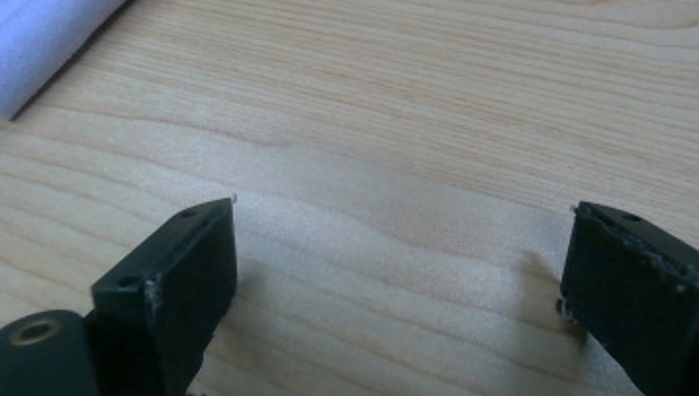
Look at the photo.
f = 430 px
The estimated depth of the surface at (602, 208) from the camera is 8 centimeters.
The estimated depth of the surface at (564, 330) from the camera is 10 centimeters.
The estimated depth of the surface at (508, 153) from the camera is 12 centimeters.
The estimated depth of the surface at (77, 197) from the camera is 12 centimeters.
